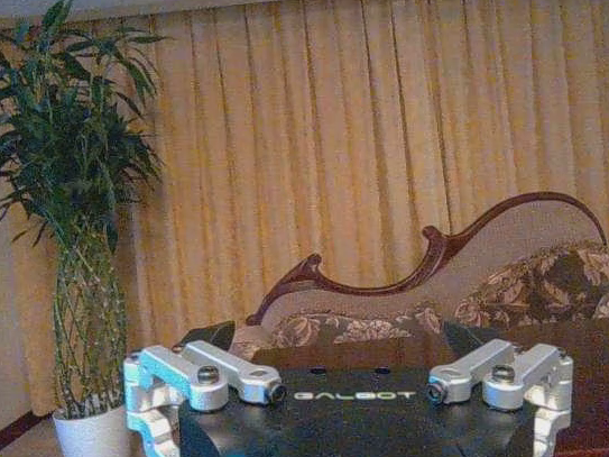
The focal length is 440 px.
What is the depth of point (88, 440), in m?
1.84
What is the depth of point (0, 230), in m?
2.50
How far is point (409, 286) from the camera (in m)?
2.07
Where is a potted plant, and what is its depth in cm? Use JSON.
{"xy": [63, 139], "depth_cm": 181.5}
